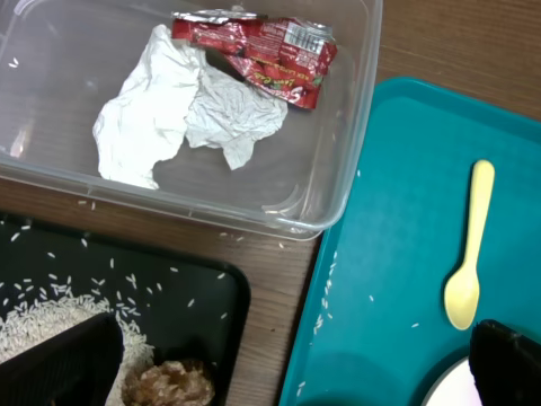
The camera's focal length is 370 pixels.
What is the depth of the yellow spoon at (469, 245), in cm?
34.8
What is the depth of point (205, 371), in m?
0.283
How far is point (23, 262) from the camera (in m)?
0.291
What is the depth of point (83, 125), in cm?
31.0
